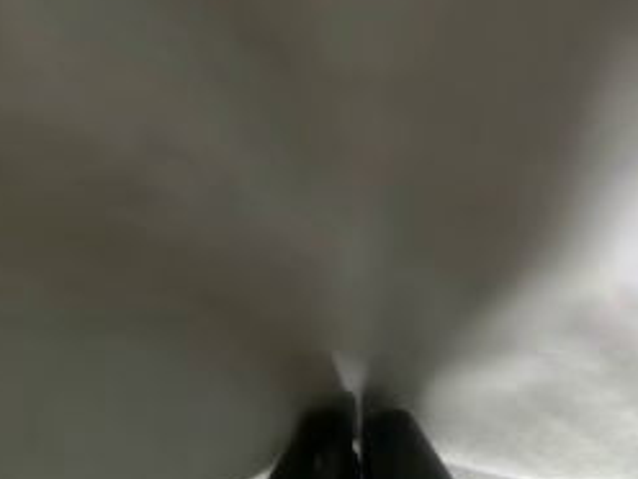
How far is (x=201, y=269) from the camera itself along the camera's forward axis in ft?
0.26

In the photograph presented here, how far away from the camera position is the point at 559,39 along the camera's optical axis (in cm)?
7.2

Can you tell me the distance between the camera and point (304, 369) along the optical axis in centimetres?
9.0

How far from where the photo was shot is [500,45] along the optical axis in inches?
2.82

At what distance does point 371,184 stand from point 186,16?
23 millimetres

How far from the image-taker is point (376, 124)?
74 mm

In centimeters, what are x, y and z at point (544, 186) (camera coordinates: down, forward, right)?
(-0.5, 8.1, 2.2)

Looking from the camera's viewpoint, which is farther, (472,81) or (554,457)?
(554,457)

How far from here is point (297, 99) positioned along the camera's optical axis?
0.07 m

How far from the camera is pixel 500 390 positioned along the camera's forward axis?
0.10 m

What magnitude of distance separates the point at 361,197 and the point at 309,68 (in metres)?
0.01

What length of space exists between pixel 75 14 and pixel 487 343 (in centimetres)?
5.5

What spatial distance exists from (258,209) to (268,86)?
12mm

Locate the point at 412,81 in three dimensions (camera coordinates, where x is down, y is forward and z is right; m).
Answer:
(-0.014, 0.072, 0.008)

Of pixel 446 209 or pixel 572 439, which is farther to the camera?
pixel 572 439

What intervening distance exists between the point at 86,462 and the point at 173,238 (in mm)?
29

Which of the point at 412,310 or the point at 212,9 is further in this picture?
the point at 412,310

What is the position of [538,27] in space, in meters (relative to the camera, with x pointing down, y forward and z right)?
(-0.019, 0.071, 0.019)

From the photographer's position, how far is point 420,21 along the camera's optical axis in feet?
0.23

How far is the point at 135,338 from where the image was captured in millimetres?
83
